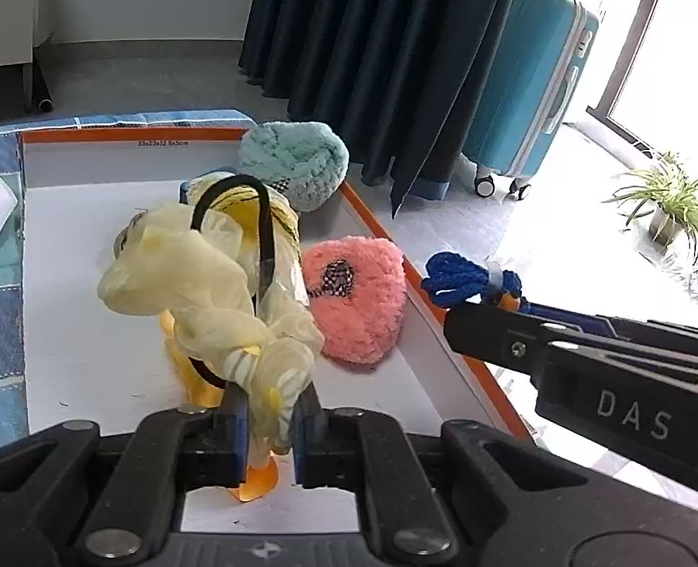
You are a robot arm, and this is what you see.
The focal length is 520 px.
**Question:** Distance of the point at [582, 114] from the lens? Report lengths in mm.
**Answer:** 2453 millimeters

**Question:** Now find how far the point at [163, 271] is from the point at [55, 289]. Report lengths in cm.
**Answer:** 20.1 centimeters

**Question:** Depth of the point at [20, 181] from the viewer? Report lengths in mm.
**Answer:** 335 millimeters

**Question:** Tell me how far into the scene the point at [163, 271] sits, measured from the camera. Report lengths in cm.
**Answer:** 12.8 centimeters

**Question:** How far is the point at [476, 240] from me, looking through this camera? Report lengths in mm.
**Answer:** 1267 millimeters

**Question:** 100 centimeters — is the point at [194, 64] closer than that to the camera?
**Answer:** no

